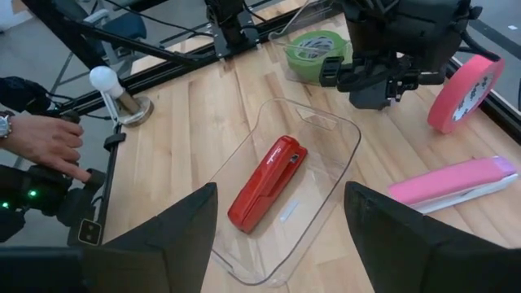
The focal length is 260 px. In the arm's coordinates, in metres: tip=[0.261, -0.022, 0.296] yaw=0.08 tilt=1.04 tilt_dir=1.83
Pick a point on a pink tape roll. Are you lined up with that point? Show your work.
Pink tape roll: at (467, 92)
Going straight down, the gripper lands: below the image
Gap right in the image ≈ 0.220 m
Gap up in the image ≈ 0.221 m
Image right, in the arm's axes = (cos(yaw), sin(yaw)) = (cos(0.08), sin(0.08)) = (0.997, 0.080)
Image up, in the arm's axes = (-sin(yaw), cos(yaw)) = (-0.080, 0.997)
Move = gap right · image right + gap up · image up = 0.220 · (0.997, 0.080) + 0.221 · (-0.080, 0.997) = (0.202, 0.238) m
New position = tip + move = (0.261, -0.022) + (0.202, 0.238) = (0.463, 0.216) m
Distance to move = √(0.202² + 0.238²) = 0.312 m
Lined up (within 0.02 m)? 0.312 ≥ 0.02, so no
